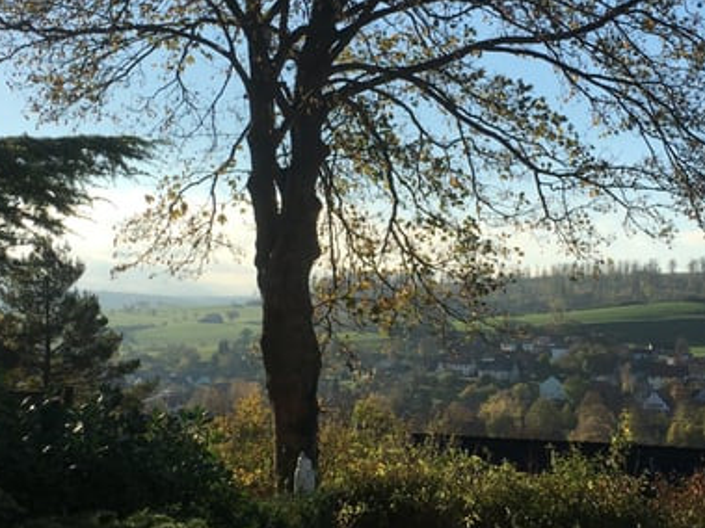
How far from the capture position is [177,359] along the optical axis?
2308 inches

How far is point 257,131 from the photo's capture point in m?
12.0

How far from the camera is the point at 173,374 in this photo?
1840 inches

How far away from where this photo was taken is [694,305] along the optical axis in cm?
4234

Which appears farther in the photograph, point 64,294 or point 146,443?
point 64,294

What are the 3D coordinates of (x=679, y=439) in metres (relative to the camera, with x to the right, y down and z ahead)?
(6.57, 3.52, 19.95)

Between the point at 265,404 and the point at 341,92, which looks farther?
the point at 265,404

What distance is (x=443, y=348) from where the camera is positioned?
1329 centimetres

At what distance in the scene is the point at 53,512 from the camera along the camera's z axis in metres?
6.69

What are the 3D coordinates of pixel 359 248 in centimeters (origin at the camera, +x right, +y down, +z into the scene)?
(10, -22, 1335)

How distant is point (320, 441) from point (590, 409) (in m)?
7.28

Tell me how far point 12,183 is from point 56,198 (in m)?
0.34

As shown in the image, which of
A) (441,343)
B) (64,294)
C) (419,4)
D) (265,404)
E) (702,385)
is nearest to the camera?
(419,4)

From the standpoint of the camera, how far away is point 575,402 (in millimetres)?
21477

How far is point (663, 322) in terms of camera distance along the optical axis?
3896cm

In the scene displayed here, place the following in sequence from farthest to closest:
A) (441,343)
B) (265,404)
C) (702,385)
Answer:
(702,385), (265,404), (441,343)

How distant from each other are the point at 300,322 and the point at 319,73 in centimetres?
295

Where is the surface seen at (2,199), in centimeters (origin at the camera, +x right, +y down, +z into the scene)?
(-226, -42, 648)

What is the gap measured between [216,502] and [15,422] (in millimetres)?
1622

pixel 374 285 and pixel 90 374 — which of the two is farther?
pixel 90 374

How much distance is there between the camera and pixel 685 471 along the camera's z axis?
1201 cm

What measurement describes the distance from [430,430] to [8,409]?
26.0ft

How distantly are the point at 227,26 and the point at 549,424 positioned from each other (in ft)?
36.3
